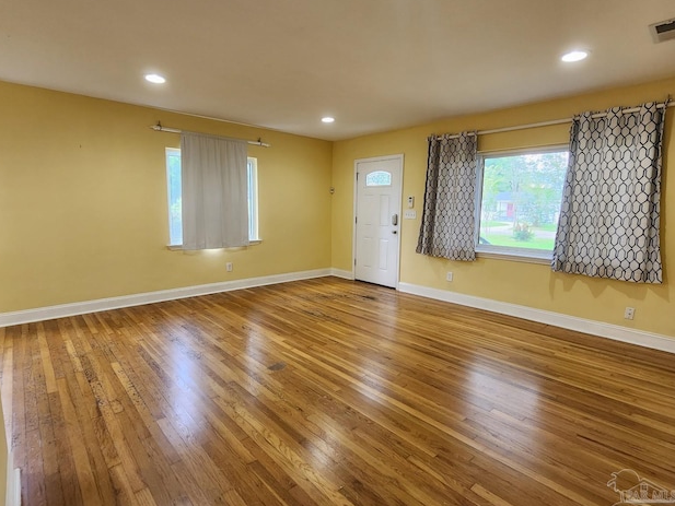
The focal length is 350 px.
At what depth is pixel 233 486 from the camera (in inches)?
64.6

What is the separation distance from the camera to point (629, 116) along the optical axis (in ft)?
11.0

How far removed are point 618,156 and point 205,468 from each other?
4295 millimetres

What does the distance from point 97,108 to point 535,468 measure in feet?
17.0

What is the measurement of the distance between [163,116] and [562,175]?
485 cm

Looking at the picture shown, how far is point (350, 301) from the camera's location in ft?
16.3

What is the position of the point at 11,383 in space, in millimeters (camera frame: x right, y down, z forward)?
(-2378, 949, 2545)

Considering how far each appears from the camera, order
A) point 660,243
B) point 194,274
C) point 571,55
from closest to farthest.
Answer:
point 571,55
point 660,243
point 194,274

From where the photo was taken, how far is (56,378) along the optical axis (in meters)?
2.63

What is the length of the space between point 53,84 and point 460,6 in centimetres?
393

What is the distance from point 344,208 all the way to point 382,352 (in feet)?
12.0

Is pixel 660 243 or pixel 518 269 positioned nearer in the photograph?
pixel 660 243

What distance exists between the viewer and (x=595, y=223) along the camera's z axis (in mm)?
3594

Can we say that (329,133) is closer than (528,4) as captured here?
No

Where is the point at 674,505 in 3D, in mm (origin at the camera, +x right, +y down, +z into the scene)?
(1530, 1148, 1597)

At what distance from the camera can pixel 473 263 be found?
470cm

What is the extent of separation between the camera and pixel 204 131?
4870 mm

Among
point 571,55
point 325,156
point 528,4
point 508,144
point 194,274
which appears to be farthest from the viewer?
point 325,156

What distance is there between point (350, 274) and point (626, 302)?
3.92 meters

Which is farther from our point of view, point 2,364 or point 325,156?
point 325,156

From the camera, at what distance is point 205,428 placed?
2.07m

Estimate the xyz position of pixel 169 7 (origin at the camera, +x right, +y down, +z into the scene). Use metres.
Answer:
(-1.03, -1.51, 2.15)

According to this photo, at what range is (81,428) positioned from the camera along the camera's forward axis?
6.73 ft
